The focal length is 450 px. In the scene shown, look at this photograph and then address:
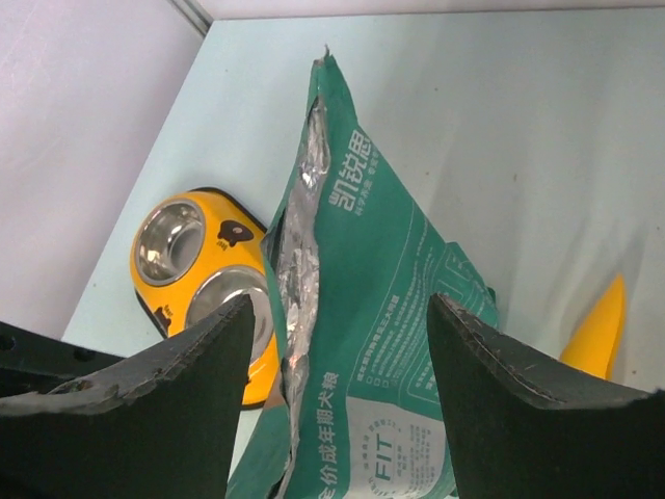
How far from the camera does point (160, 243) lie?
0.69 metres

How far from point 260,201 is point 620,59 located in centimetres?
48.8

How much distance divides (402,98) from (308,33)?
237 millimetres

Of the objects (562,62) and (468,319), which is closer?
(468,319)

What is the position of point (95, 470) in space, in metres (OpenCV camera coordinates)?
(-0.031, 0.029, 0.058)

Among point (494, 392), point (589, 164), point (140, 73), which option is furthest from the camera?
point (140, 73)

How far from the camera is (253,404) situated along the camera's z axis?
55.1 cm

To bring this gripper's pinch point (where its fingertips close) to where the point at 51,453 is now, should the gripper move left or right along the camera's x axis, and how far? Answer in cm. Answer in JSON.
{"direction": "left", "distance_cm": 3.4}

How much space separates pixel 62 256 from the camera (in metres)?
0.78

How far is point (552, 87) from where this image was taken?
52.7 centimetres

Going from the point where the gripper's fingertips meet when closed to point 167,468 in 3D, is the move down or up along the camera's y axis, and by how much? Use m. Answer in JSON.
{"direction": "down", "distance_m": 0.019}

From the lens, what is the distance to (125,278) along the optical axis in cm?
73.4

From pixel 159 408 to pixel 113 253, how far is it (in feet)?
2.55

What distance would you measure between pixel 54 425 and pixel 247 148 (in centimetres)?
69.4

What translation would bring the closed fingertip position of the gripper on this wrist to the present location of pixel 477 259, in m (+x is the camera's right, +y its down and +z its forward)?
(0.160, -0.007, 0.347)

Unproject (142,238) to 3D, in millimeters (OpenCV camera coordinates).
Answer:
(-285, -16, 678)

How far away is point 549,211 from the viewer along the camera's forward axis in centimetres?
48.1

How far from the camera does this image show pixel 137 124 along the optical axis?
0.84m

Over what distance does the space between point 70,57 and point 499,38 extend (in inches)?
25.69

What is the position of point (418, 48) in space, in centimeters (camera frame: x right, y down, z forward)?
(12.2, -28.5, 63.2)

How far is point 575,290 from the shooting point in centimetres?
44.5

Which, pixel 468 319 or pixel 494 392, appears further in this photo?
pixel 468 319

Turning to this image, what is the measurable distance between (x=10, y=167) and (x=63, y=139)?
0.299ft

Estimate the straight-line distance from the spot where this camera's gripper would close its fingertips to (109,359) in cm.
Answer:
14.6

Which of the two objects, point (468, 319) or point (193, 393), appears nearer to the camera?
point (193, 393)

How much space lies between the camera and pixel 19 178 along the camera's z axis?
0.70 metres

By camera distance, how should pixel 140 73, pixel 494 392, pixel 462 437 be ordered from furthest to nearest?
pixel 140 73 > pixel 462 437 > pixel 494 392
